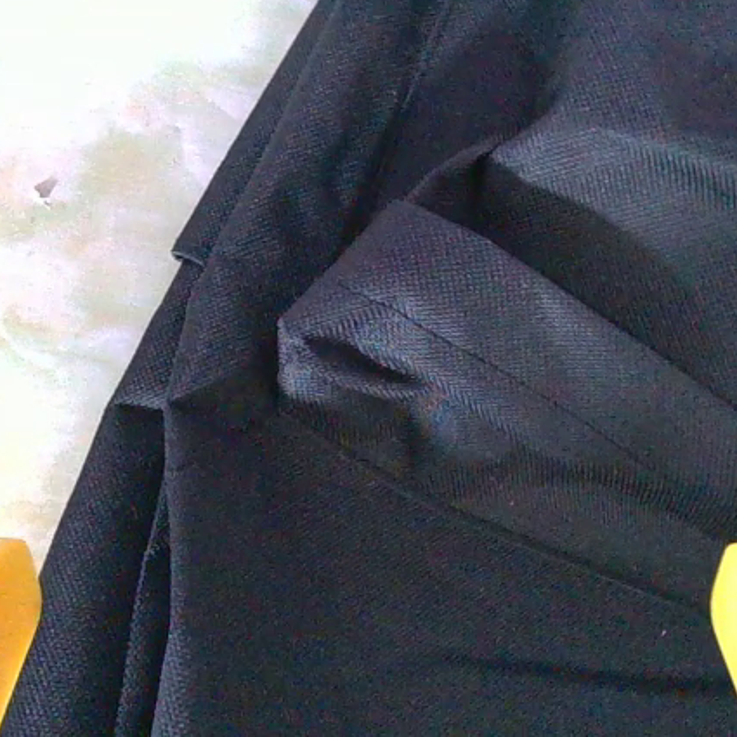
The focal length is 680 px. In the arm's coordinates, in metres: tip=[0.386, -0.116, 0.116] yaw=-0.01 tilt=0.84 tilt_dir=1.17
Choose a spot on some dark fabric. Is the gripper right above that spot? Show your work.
Dark fabric: at (505, 339)
Spot straight below the gripper: (251, 514)
Error right in the picture ≈ 0.048 m
Error up in the picture ≈ 0.039 m
Picture right, in the arm's axes = (cos(yaw), sin(yaw)) = (cos(-0.01), sin(-0.01)) = (1.000, -0.010)
Picture up, in the arm's axes = (-sin(yaw), cos(yaw)) = (0.010, 1.000)
Move = error right × picture right + error up × picture up = 0.048 × (1.000, -0.010) + 0.039 × (0.010, 1.000) = (0.048, 0.039) m
Goal = tip + move = (0.386, -0.116) + (0.048, 0.039) = (0.434, -0.077) m
Distance to move = √(0.048² + 0.039²) = 0.062 m
Lined up (within 0.02 m)? 0.062 ≥ 0.02, so no
